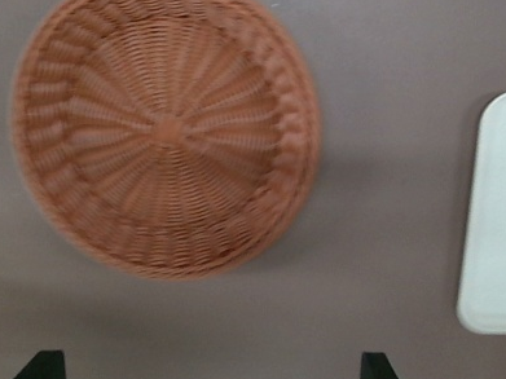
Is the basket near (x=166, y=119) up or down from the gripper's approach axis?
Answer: up
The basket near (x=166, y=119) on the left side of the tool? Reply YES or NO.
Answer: YES
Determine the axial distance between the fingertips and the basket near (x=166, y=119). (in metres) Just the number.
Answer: 0.363
